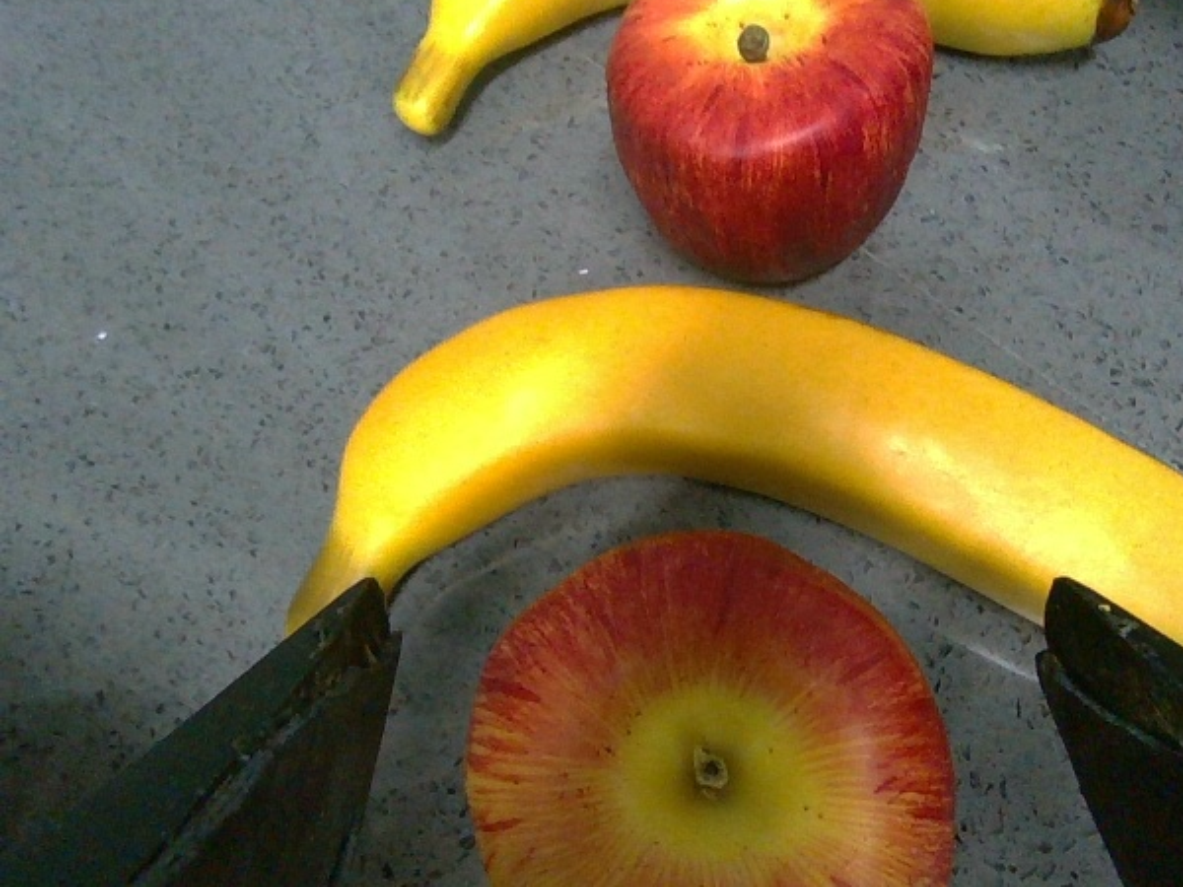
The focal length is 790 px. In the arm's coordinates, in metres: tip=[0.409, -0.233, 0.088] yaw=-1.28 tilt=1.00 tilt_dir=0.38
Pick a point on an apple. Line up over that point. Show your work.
Apple: at (698, 714)
Spot straight below the gripper: (700, 597)
Gap right in the picture ≈ 0.000 m
Gap up in the picture ≈ -0.015 m
Picture right, in the arm's axes = (cos(yaw), sin(yaw)) = (cos(-1.28), sin(-1.28)) = (0.287, -0.958)
Picture up, in the arm's axes = (-sin(yaw), cos(yaw)) = (0.958, 0.287)
Move = gap right · picture right + gap up · picture up = 0.000 · (0.287, -0.958) + (-0.015) · (0.958, 0.287) = (-0.014, -0.004) m
Goal = tip + move = (0.409, -0.233) + (-0.014, -0.004) = (0.395, -0.237) m
Distance to move = √((-0.014)² + (-0.004)²) = 0.015 m
Lined up before the move (within 0.02 m)? 0.015 < 0.02, so yes
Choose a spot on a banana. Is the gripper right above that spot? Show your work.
Banana: at (809, 409)
Spot straight below the gripper: (700, 597)
Gap right in the picture ≈ 0.021 m
Gap up in the picture ≈ 0.042 m
Picture right, in the arm's axes = (cos(yaw), sin(yaw)) = (cos(-1.28), sin(-1.28)) = (0.287, -0.958)
Picture up, in the arm's axes = (-sin(yaw), cos(yaw)) = (0.958, 0.287)
Move = gap right · picture right + gap up · picture up = 0.021 · (0.287, -0.958) + 0.042 · (0.958, 0.287) = (0.046, -0.008) m
Goal = tip + move = (0.409, -0.233) + (0.046, -0.008) = (0.455, -0.241) m
Distance to move = √(0.046² + (-0.008)²) = 0.047 m
Lined up (within 0.02 m)? 0.047 ≥ 0.02, so no
